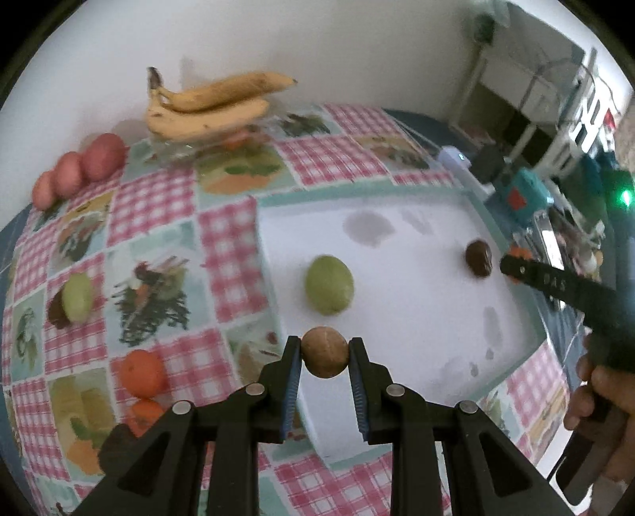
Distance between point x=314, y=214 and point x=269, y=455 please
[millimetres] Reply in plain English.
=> A straight line from point x=314, y=214 to point x=269, y=455 would be 234 millimetres long.
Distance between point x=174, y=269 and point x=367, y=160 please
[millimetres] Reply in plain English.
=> A straight line from point x=174, y=269 to point x=367, y=160 would be 283 millimetres long.
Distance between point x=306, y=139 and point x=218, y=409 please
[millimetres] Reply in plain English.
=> A straight line from point x=306, y=139 to point x=218, y=409 would be 374 millimetres long.
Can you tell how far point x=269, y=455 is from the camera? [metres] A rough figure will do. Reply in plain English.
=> Seen from the camera, point x=269, y=455 lies at a depth of 0.15 metres.
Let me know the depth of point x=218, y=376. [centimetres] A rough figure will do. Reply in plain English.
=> The distance from the camera to point x=218, y=376 is 17 centimetres.
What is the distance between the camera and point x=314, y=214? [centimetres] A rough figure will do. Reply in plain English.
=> From the viewpoint of this photo, point x=314, y=214 is 25 centimetres away.
